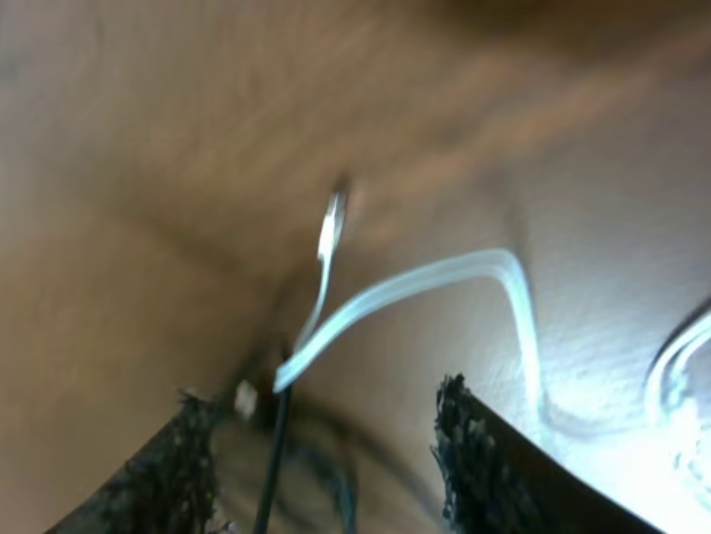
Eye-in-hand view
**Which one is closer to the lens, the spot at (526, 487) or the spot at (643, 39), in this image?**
The spot at (526, 487).

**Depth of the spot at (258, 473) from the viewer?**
About 31.4 centimeters.

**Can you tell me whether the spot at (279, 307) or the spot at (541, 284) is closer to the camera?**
The spot at (541, 284).

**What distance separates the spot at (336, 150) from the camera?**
About 22.7 centimeters.

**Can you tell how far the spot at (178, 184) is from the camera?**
About 27.7 centimeters.

